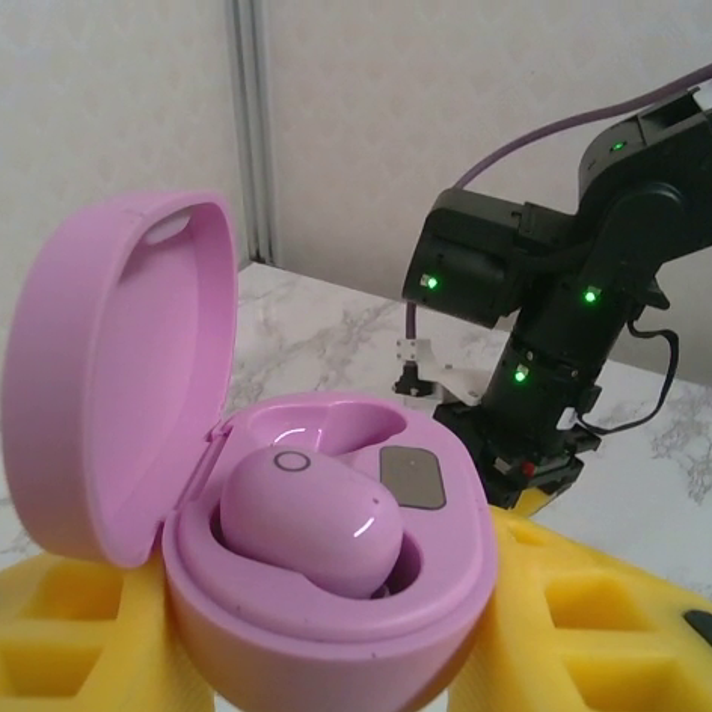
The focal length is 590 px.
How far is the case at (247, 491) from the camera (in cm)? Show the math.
Real size ≈ 5.7 cm
Endpoints: (30, 271), (442, 688)
Apparent size = √((442 − 30)² + (688 − 271)²) = 586 px
Distance from the camera = focal length × real size / apparent size = 590 × 5.7 / 586 = 5.7 cm
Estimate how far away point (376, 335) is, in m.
0.716
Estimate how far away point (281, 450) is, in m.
0.069
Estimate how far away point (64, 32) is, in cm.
55.4
